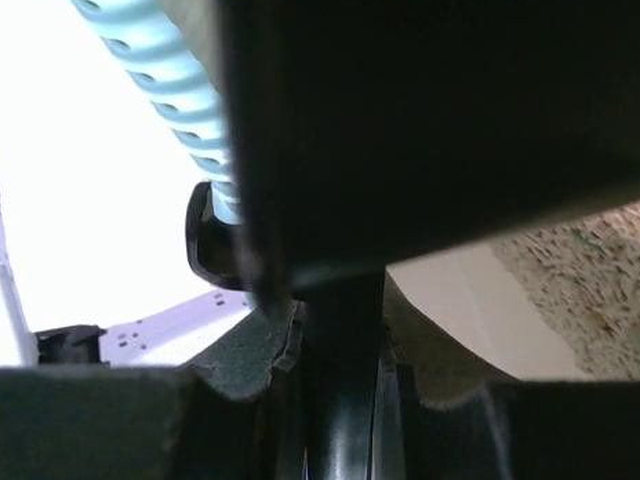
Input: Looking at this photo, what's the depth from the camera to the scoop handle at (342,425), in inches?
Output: About 4.0in
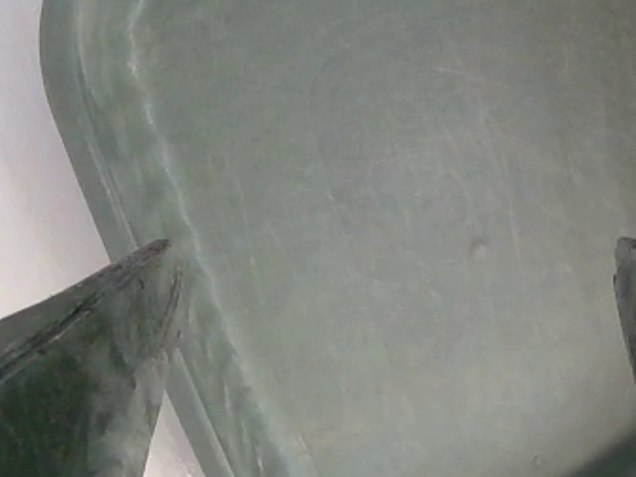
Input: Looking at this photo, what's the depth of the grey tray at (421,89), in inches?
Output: About 11.3in
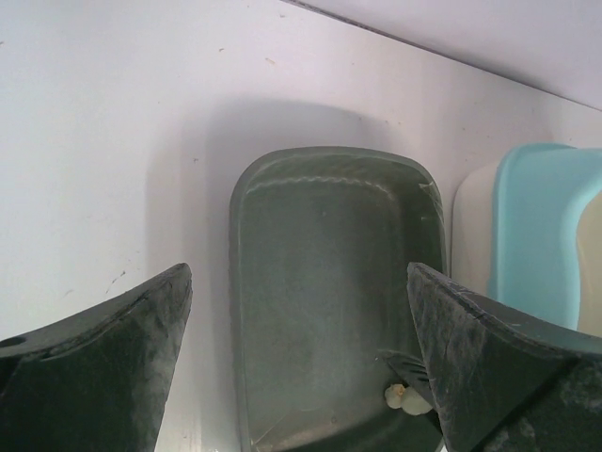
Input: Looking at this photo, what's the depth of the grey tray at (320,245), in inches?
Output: About 16.3in
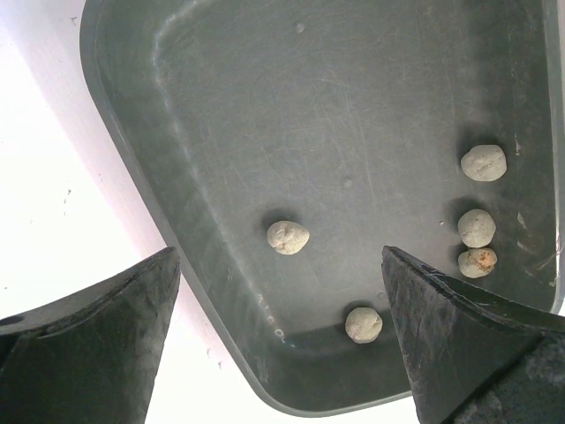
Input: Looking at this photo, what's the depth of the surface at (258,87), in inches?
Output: About 9.7in
